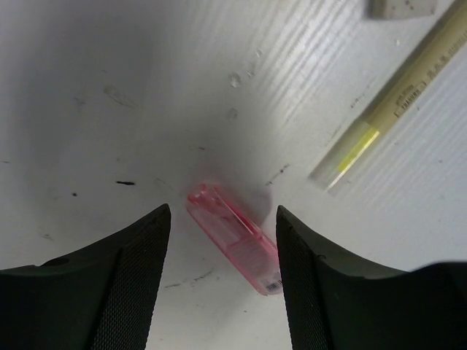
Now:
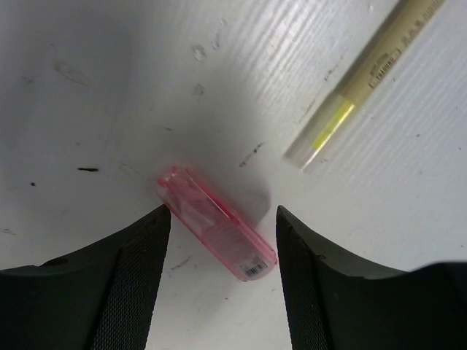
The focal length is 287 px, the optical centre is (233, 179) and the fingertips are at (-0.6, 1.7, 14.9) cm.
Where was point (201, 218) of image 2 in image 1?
[227, 233]
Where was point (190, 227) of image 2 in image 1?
[215, 241]
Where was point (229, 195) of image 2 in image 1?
[254, 212]
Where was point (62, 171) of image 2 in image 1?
[102, 184]
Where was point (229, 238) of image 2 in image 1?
[252, 254]
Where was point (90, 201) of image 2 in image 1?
[124, 212]
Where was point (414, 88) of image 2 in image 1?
[438, 117]
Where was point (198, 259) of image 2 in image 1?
[221, 271]
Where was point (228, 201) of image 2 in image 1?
[253, 218]
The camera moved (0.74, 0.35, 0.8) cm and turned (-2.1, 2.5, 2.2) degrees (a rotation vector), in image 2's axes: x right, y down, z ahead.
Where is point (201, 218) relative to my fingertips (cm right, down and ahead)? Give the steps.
Match in image 1: (227, 233)
Lens distortion: small
Without the rotation = (227, 233) rotated by (2.1, -2.5, -2.2) degrees = (216, 223)
Shift in x = 216 - 201 = 15 px
Pixels from centre = 216 - 233 = -17 px
Depth = (focal length * move right - pixels from centre * move ahead) / shift = (287 * 0.74 - (-17) * 0.8) / 15 = (212.38 - (-13.6)) / 15 = 225.98 / 15 = 15.1 cm
Right of the camera = (x - centre x) * depth / focal length = (201 - 233) * 15.1 / 287 = -1.7 cm
Down from the camera = (y - centre y) * depth / focal length = (218 - 179) * 15.1 / 287 = 2.1 cm
From the fingertips = (right, down, depth) - fingertips = (-1.7, 2.1, 15.1) - (-0.6, 1.7, 14.9) = (-1.1, 0.4, 0.2) cm
Would the fingertips close on that exact spot? yes
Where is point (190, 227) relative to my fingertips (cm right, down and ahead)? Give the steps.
Match in image 1: (215, 241)
Lens distortion: small
Without the rotation = (215, 241) rotated by (2.1, -2.5, -2.2) degrees = (205, 231)
Shift in x = 205 - 190 = 15 px
Pixels from centre = 205 - 233 = -28 px
Depth = (focal length * move right - pixels from centre * move ahead) / shift = (287 * 0.74 - (-28) * 0.8) / 15 = (212.38 - (-22.4)) / 15 = 234.78 / 15 = 15.7 cm
Right of the camera = (x - centre x) * depth / focal length = (190 - 233) * 15.7 / 287 = -2.4 cm
Down from the camera = (y - centre y) * depth / focal length = (227 - 179) * 15.7 / 287 = 2.6 cm
From the fingertips = (right, down, depth) - fingertips = (-2.4, 2.6, 15.7) - (-0.6, 1.7, 14.9) = (-1.8, 0.9, 0.8) cm
Would the fingertips close on that exact spot? maybe
